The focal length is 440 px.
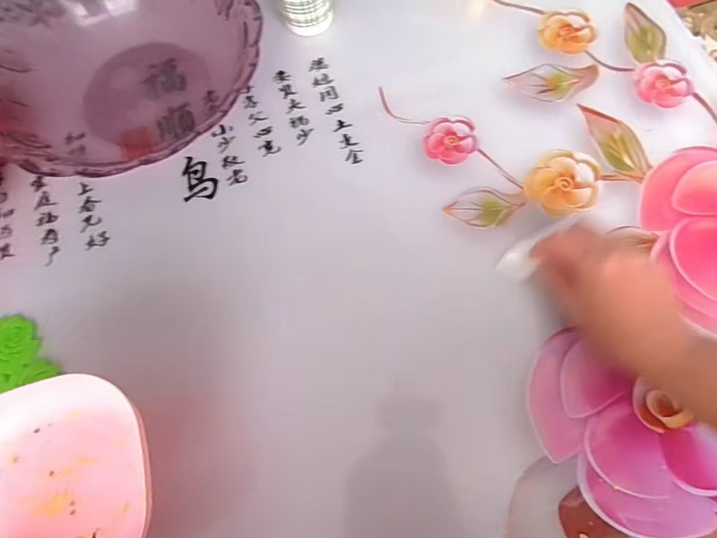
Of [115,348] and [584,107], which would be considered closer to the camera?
[115,348]

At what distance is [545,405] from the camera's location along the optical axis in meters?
0.335

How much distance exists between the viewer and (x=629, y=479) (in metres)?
0.315

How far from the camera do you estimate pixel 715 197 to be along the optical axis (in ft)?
1.232

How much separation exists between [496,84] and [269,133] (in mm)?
236

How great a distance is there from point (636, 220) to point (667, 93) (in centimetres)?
14.9

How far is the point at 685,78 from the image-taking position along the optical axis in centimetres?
41.7

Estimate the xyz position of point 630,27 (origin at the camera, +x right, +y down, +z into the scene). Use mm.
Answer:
(288, -255, 442)

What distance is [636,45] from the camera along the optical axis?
0.433 meters

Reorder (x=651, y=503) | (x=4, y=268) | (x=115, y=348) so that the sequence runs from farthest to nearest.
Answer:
(x=4, y=268), (x=115, y=348), (x=651, y=503)

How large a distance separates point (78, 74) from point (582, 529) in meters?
0.603

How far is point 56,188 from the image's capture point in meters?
0.433

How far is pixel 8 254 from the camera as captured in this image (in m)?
0.416

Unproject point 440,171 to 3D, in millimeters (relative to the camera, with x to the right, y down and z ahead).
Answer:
(78, -91, 406)

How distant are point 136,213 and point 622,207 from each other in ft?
1.448

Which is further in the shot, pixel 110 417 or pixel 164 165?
pixel 164 165

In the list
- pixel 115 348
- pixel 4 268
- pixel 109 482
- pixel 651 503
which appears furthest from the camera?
pixel 4 268

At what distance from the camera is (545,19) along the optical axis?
451 millimetres

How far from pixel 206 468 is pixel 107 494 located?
79 mm

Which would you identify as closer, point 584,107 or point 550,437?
point 550,437

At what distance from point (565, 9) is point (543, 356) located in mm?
371

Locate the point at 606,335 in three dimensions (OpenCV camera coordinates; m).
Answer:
(0.176, 0.047, 0.297)

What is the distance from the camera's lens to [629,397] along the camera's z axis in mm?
333
